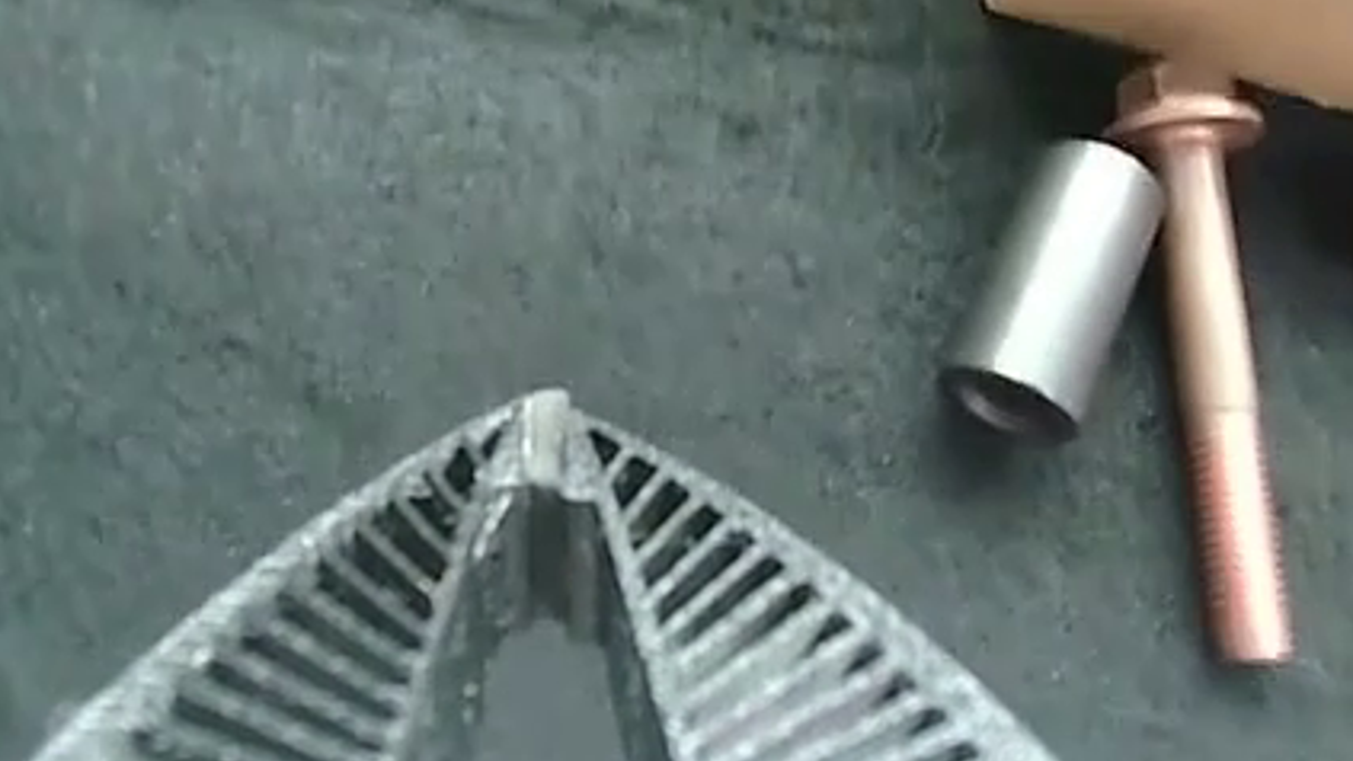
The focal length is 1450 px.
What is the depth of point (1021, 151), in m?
0.204
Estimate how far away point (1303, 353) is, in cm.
19.3
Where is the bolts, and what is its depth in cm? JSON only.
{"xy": [1223, 382], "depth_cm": 18.2}
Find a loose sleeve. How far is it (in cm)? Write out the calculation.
Position in the image: (1057, 292)
Edge pixels: (998, 430), (1112, 145)
Span in pixels = √((1112 − 998)² + (430 − 145)²) = 307 px
Actual span ≈ 3.9 cm
Distance from the camera = focal length × actual span ÷ span in pixels = 1450 × 3.9 ÷ 307 = 18.4 cm
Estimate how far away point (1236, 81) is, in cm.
20.0
